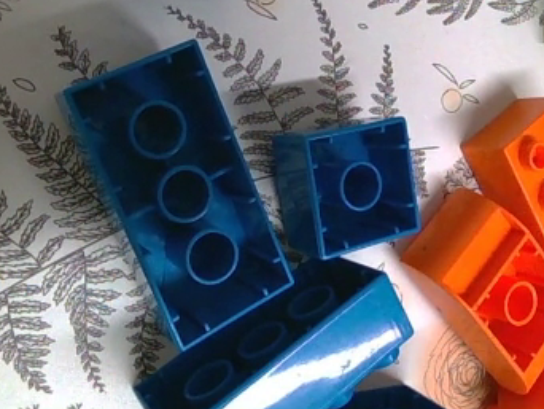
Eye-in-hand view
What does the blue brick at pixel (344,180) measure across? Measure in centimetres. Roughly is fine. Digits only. 4
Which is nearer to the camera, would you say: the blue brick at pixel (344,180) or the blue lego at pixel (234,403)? blue lego
